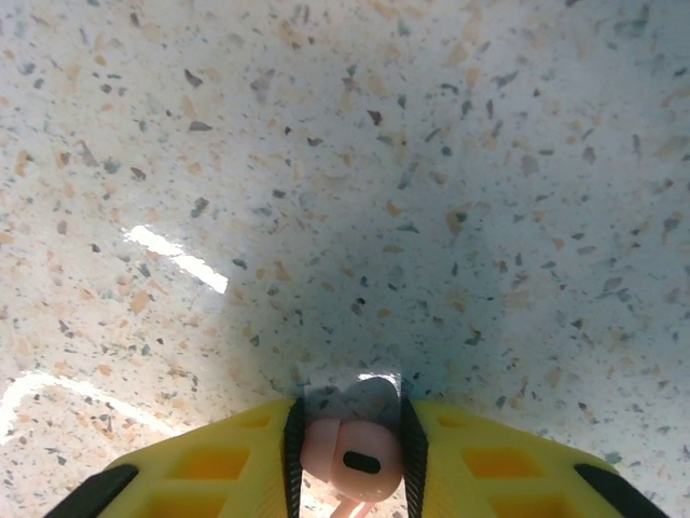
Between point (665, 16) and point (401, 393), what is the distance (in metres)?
0.079

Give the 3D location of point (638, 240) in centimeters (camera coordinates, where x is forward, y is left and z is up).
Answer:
(7.6, -5.3, 0.4)

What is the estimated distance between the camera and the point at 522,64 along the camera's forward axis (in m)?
0.067

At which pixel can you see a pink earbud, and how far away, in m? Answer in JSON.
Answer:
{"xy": [350, 451], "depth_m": 0.082}

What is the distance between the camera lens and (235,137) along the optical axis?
7.3cm

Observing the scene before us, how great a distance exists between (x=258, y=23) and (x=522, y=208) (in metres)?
0.054

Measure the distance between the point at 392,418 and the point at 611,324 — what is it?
49 mm

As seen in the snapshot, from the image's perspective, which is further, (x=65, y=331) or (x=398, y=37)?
(x=65, y=331)

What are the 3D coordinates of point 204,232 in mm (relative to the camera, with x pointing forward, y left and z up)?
(79, 27, 6)

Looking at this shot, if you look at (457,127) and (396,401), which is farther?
(396,401)

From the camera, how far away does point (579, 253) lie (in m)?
0.078

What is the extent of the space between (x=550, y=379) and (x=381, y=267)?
1.72 inches

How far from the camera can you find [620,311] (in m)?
0.081

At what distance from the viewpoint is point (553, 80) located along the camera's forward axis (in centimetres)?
6.8

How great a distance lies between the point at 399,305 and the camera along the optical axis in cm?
8.3

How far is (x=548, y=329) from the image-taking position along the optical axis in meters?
0.083

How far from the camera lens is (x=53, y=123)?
0.240ft
